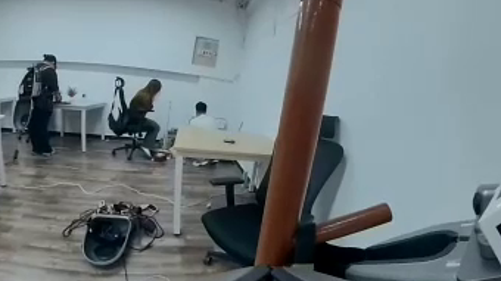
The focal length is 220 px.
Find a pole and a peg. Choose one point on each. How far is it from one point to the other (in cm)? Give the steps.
Pole: pixel (314, 37), depth ≈ 14.2 cm
Peg: pixel (358, 224), depth ≈ 17.2 cm
Offset in the image plane ≈ 14.5 cm
Depth offset = 17.2 - 14.2 = 3.0 cm
Total distance = √(offset in the image plane² + depth offset²) = √(14.5² + 3.0²) = 14.8 cm
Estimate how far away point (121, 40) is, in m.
3.393
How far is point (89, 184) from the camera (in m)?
2.141
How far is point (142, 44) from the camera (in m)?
3.582
